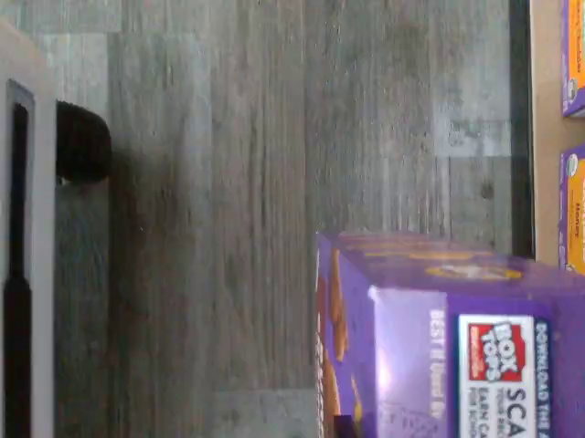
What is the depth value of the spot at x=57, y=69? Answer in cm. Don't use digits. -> sixty-one centimetres
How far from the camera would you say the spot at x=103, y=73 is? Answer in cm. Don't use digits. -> sixty-one centimetres
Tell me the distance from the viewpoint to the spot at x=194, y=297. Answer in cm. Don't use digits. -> sixty centimetres
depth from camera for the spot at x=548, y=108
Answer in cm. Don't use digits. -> fifty-four centimetres
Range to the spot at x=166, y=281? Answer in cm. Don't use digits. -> sixty centimetres
